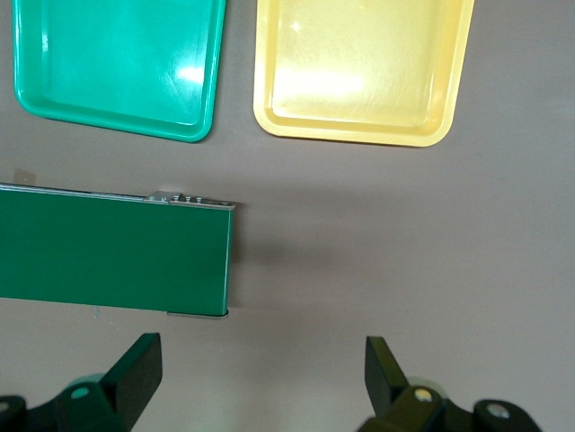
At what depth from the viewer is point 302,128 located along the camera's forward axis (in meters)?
0.464

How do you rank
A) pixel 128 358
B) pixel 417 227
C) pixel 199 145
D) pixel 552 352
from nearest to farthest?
1. pixel 128 358
2. pixel 199 145
3. pixel 417 227
4. pixel 552 352

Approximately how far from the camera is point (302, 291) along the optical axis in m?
0.546

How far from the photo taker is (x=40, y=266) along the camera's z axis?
454 mm

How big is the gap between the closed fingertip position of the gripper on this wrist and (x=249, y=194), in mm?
358

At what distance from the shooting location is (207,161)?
0.494 metres

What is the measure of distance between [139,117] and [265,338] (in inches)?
15.15

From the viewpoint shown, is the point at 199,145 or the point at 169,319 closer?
the point at 199,145

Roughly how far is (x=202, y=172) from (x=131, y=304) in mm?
205

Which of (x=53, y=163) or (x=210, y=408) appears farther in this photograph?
(x=210, y=408)

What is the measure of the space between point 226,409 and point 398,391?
578 mm

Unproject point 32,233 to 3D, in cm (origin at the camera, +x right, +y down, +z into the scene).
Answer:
(-33.1, 2.1, 44.3)

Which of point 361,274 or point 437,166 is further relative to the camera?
point 361,274

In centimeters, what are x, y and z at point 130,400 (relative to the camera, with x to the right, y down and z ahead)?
(-5.6, 6.4, 12.1)

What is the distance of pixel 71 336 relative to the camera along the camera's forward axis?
1.830 ft

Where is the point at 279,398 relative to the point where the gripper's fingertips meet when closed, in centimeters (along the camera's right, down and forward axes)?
(-0.6, 25.1, 43.2)

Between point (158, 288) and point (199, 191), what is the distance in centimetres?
14.6

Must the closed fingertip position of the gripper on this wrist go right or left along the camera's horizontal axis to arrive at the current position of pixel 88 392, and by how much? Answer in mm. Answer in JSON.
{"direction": "left", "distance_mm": 51}

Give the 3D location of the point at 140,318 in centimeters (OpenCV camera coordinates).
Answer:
(-23.8, 16.1, 55.2)

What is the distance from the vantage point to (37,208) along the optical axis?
436mm

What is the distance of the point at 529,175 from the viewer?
1.668 feet

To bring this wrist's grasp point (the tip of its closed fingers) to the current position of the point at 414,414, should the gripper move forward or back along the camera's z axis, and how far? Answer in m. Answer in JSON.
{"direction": "back", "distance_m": 0.068}

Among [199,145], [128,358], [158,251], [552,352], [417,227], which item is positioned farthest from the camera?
[552,352]

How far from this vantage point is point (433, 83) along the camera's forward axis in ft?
1.549

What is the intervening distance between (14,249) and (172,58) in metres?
0.324

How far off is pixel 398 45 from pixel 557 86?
0.232 meters

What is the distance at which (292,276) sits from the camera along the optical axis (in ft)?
1.770
